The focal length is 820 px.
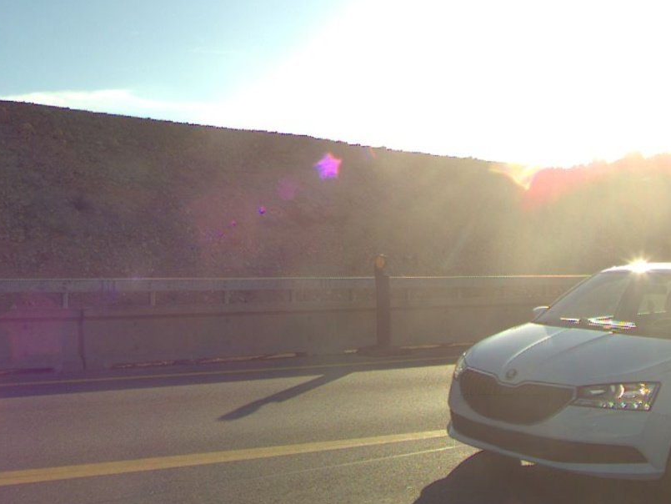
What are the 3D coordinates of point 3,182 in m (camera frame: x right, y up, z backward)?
(-7.12, 1.46, -16.75)

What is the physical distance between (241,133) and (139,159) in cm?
545

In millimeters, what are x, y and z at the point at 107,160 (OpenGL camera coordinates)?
(-5535, 2145, -19339)

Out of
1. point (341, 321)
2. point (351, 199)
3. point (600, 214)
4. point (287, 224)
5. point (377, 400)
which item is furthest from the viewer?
point (600, 214)

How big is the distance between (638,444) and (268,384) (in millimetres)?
4229

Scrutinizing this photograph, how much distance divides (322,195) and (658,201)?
2019 centimetres

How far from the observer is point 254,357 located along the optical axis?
37.9ft

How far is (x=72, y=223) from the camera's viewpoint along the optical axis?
1657 cm

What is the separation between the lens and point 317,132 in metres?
28.5

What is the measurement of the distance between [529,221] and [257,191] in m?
11.3

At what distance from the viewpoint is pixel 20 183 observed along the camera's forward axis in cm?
1709

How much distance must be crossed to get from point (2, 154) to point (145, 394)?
37.1 ft

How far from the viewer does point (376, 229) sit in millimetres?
22954

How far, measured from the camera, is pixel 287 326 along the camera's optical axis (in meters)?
12.6

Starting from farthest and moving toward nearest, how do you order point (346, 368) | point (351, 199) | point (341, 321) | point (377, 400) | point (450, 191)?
point (450, 191)
point (351, 199)
point (341, 321)
point (346, 368)
point (377, 400)

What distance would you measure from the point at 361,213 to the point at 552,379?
57.1 feet

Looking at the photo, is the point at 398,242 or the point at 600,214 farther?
the point at 600,214

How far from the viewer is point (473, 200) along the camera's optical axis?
28786mm

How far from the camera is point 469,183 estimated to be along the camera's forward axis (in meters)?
30.1

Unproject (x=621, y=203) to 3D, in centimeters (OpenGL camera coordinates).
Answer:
(1131, 189, -3636)

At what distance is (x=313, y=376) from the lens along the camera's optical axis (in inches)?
393

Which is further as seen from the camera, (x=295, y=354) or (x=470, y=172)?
(x=470, y=172)

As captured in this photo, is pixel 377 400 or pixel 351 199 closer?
pixel 377 400
